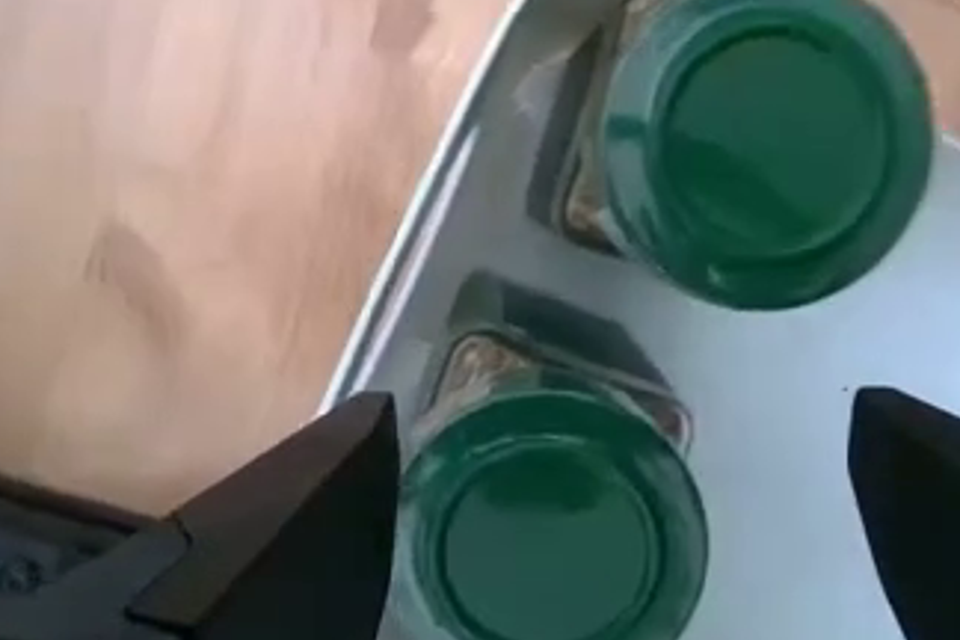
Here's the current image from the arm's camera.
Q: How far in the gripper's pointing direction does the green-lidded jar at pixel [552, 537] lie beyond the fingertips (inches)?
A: 0.5in
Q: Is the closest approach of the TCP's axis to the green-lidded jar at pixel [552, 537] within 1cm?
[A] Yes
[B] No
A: B
